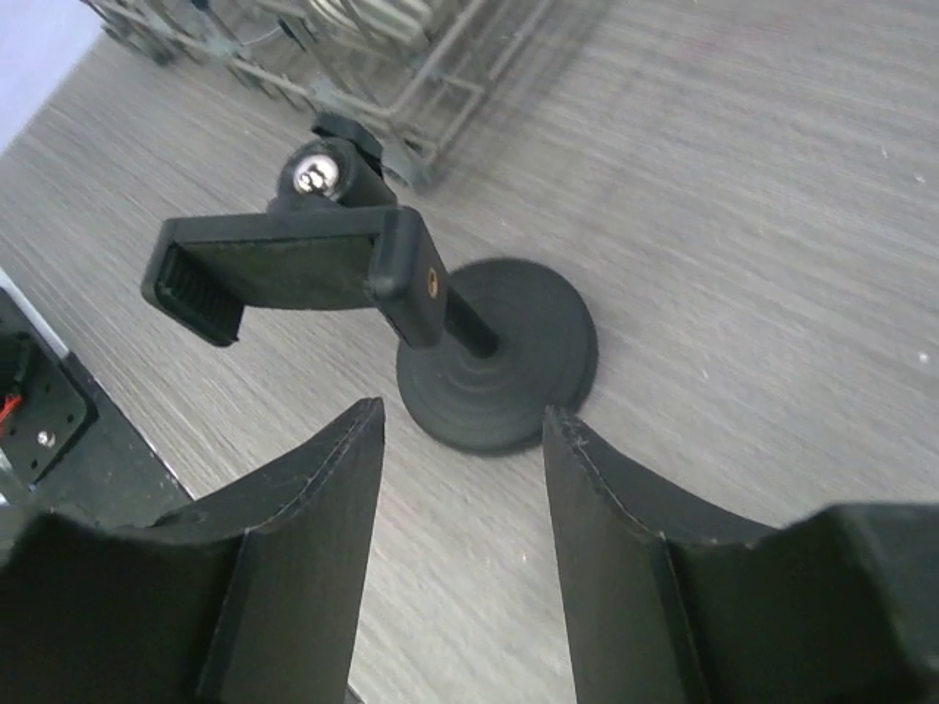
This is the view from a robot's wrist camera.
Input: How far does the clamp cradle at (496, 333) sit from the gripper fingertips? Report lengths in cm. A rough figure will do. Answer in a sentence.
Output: The gap from the gripper tips to the clamp cradle at (496, 333) is around 16 cm.
